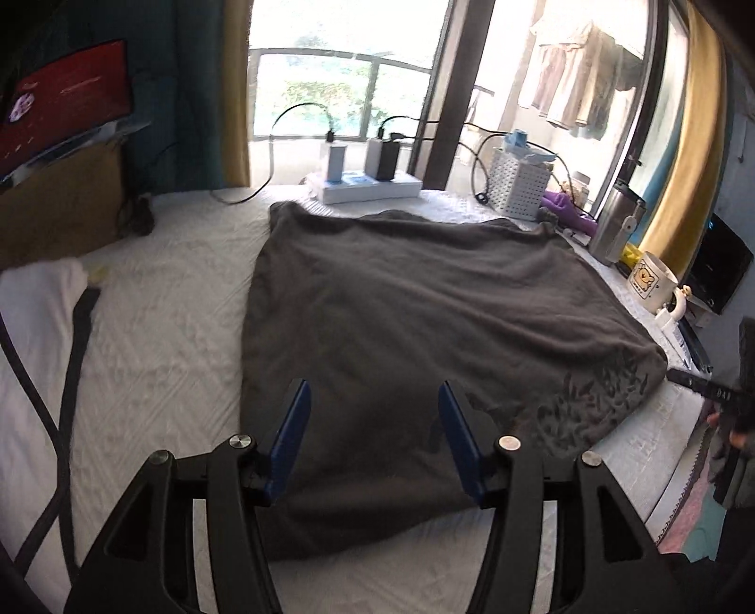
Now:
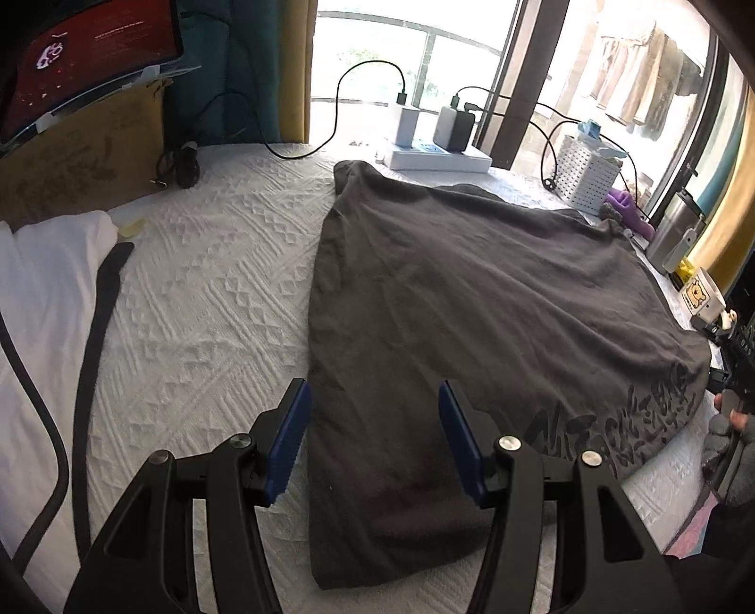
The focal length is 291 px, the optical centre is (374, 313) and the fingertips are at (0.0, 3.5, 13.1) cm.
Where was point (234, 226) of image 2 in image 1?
[183, 269]
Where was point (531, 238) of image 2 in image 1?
[455, 252]
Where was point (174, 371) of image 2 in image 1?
[138, 391]
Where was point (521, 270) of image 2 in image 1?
[439, 282]
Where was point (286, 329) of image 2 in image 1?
[225, 352]
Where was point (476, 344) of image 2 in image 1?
[384, 351]
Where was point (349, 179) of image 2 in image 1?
[279, 220]
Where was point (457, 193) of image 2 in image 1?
[381, 220]
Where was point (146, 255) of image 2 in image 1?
[111, 298]
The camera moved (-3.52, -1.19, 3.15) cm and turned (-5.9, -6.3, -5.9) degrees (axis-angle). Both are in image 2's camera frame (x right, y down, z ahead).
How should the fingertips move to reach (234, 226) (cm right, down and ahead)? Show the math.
In image 1: (183, 269)
Lens distortion: too large to triangulate
Depth ≈ 22.1 cm
Right of the camera ≈ -12.0 cm
Down from the camera ≈ -7.4 cm
From the fingertips = (right, down, depth) - fingertips = (-12.0, -7.4, 22.1) - (0.0, 3.5, 13.1) = (-12.0, -10.9, 9.0) cm
Is that point where the fingertips would close? no
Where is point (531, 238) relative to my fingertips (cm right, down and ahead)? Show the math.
In image 1: (455, 252)
Lens distortion: too large to triangulate
Depth ≈ 28.5 cm
Right of the camera ≈ 17.6 cm
Down from the camera ≈ -8.4 cm
From the fingertips = (right, down, depth) - fingertips = (17.6, -8.4, 28.5) - (0.0, 3.5, 13.1) = (17.6, -11.9, 15.4) cm
Is that point where the fingertips would close? no
